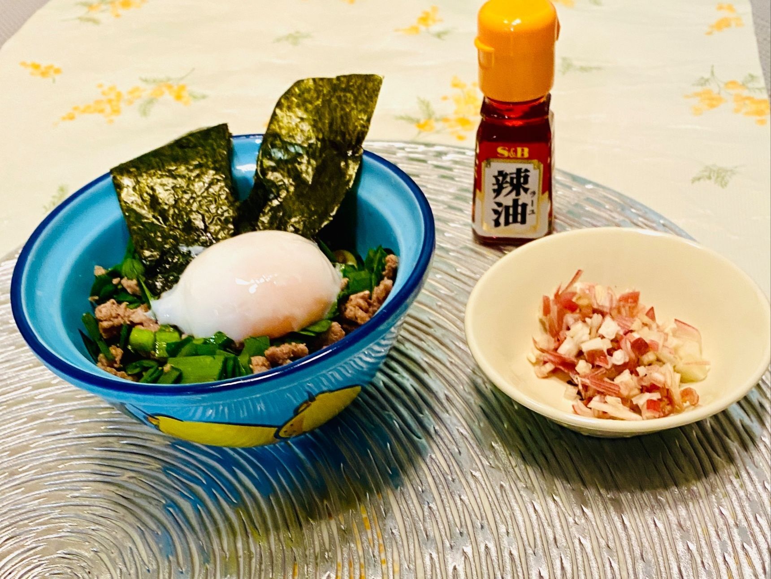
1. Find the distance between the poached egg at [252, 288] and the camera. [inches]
Approximately 15.8 in
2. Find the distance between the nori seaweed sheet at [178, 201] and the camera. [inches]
Approximately 17.8 in
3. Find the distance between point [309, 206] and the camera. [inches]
Approximately 17.5 in
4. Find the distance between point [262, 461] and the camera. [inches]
Approximately 16.2 in
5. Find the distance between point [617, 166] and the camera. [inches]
Approximately 21.9 in
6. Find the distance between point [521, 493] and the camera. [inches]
Approximately 15.5 in
